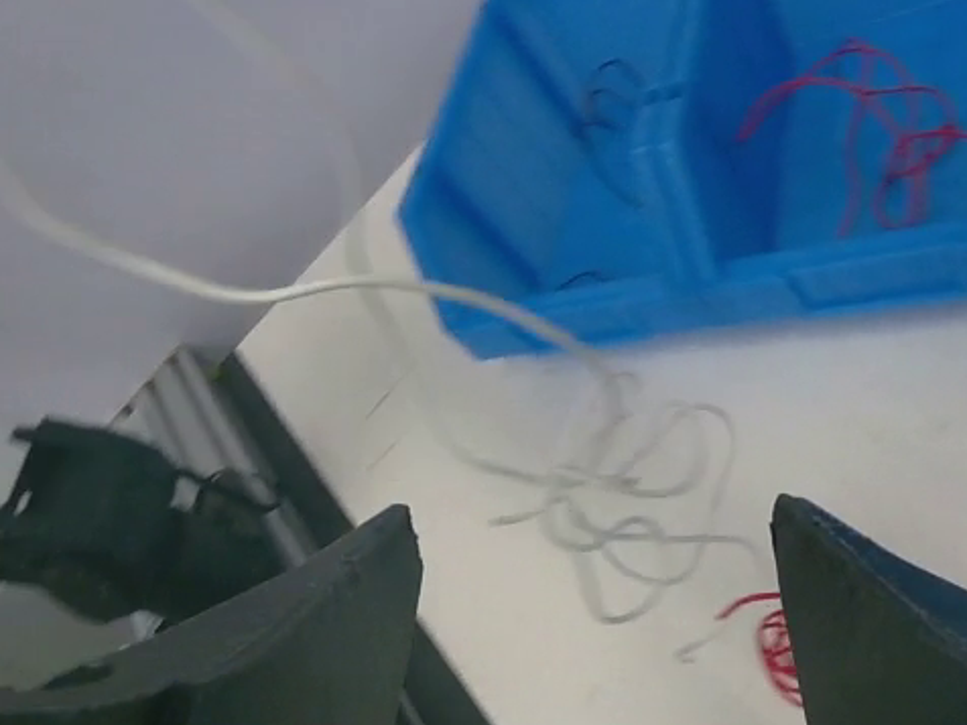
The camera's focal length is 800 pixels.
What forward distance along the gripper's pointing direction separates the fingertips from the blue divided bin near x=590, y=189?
14.4 inches.
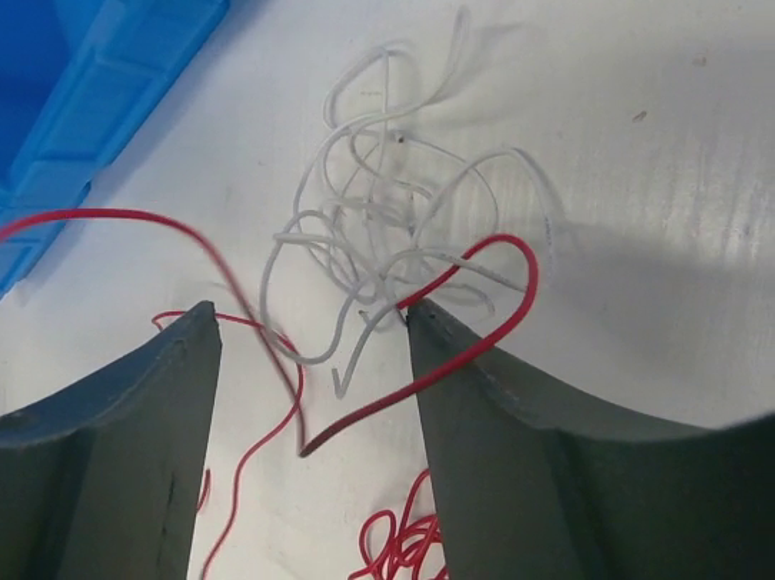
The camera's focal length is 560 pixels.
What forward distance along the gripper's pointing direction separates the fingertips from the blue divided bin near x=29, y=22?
9.0 inches.
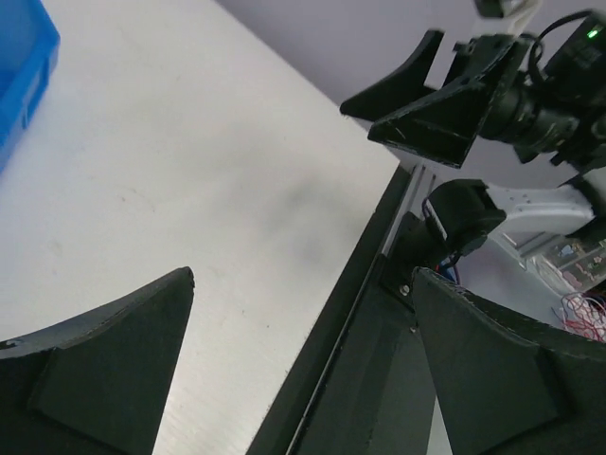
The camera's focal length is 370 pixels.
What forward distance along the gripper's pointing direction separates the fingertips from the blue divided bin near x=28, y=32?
11.4 inches.
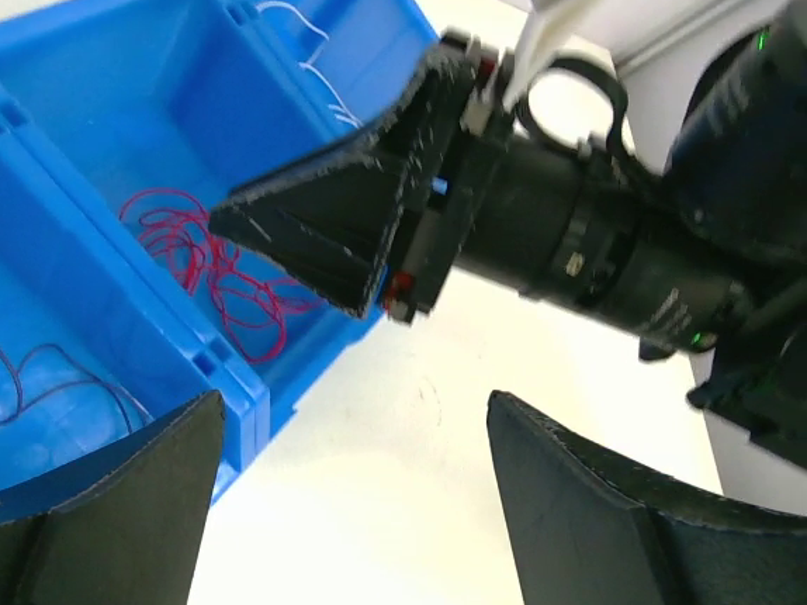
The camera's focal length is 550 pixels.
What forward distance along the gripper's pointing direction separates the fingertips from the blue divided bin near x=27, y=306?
5.2 inches.
